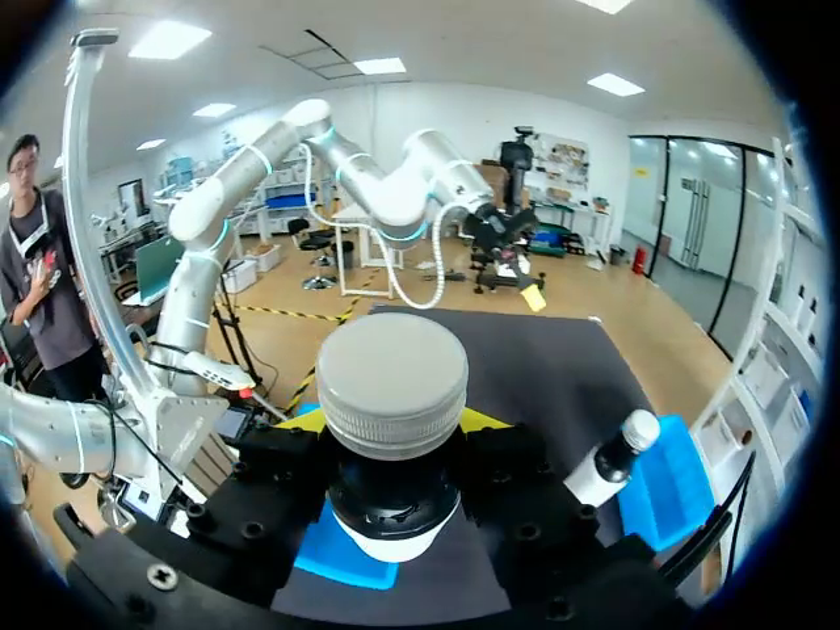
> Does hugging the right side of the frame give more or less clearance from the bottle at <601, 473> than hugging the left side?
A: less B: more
A
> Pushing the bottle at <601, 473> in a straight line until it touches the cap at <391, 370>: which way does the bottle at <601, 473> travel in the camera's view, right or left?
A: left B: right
A
